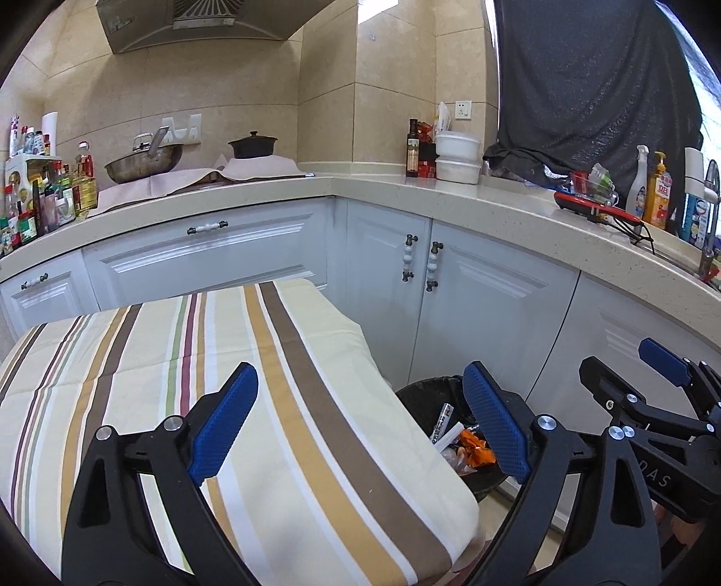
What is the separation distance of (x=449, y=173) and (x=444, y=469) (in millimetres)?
965

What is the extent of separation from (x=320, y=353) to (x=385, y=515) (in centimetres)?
21.8

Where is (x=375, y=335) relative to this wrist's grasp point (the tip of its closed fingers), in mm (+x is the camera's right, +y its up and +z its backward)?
(45, -107, -766)

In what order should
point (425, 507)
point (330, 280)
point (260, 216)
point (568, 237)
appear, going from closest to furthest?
1. point (425, 507)
2. point (568, 237)
3. point (260, 216)
4. point (330, 280)

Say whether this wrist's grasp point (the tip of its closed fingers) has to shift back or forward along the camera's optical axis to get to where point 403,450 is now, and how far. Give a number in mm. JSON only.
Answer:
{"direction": "forward", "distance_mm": 91}

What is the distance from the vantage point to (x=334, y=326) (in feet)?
1.32

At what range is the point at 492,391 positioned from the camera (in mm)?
86

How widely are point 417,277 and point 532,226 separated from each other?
0.33 metres

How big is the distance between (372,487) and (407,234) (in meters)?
0.57

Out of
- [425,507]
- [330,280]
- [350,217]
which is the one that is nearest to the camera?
[425,507]

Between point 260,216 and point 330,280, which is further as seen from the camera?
point 330,280

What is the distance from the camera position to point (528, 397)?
1.571 feet

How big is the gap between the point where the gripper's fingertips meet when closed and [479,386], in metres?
0.06

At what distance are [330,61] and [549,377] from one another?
129.2 centimetres

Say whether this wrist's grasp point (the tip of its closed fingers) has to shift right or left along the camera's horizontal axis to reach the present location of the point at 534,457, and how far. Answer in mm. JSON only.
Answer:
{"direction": "right", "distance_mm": 47}

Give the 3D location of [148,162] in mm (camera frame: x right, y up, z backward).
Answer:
(-658, 398, -602)

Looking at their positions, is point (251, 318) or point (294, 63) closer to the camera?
point (251, 318)

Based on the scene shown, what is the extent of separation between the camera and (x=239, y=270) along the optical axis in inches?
30.20

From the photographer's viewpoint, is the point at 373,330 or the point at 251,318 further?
the point at 373,330

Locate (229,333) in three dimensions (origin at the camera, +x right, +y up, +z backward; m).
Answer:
(-0.193, -0.061, -0.372)

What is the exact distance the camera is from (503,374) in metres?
0.53

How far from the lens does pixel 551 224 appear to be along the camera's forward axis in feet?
1.16

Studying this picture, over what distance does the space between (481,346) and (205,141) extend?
1301 mm

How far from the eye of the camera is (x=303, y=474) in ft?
0.64

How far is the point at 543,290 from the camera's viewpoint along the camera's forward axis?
42.0cm

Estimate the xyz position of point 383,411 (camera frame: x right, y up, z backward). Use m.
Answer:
(0.022, -0.122, -0.264)

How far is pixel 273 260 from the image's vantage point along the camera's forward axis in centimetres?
82.5
